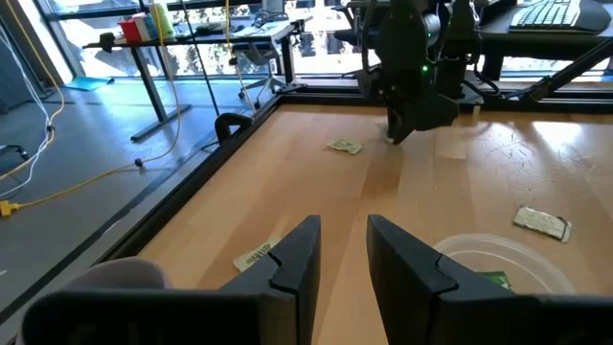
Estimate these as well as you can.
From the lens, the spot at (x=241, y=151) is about 56.1 centimetres away.
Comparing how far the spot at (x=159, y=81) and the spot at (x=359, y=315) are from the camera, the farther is the spot at (x=159, y=81).
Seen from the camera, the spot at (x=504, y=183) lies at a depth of 41.6 centimetres.
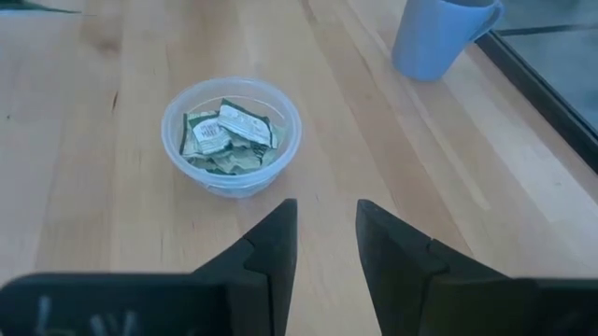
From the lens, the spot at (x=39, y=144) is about 26.2 centimetres away.
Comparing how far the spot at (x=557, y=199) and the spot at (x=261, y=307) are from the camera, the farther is the spot at (x=557, y=199).
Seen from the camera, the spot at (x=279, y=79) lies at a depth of 34.8 centimetres.
